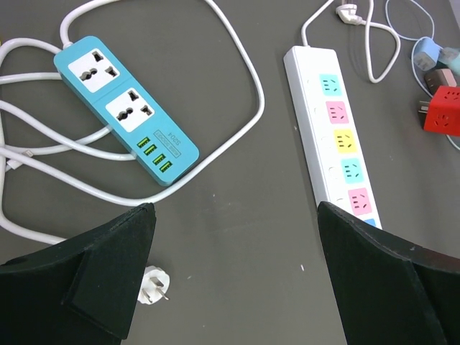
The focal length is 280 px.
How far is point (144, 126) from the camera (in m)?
0.27
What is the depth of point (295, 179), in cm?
37.2
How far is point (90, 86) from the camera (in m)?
0.26
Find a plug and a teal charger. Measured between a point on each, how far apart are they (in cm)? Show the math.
Plug: pixel (155, 280), depth: about 25.5 cm
Teal charger: pixel (91, 71), depth: about 26.7 cm
Offset in the image plane: about 20.6 cm
Depth offset = 26.7 - 25.5 = 1.2 cm
Straight-line distance = sqrt(offset in the image plane^2 + depth offset^2) = sqrt(20.6^2 + 1.2^2) = 20.6 cm
